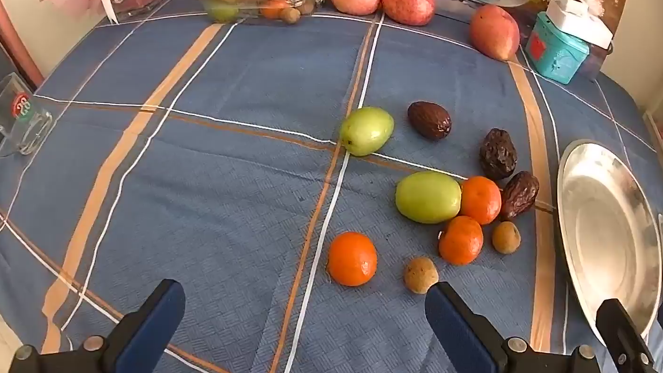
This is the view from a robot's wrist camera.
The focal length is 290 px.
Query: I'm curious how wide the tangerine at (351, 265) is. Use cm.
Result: 3.2cm
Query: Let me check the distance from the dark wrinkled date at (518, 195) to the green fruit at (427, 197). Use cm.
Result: 8.9cm
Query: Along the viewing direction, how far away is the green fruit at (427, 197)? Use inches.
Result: 7.5in
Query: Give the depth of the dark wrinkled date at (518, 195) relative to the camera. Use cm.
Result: 18.8cm
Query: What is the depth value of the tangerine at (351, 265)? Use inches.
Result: 6.9in
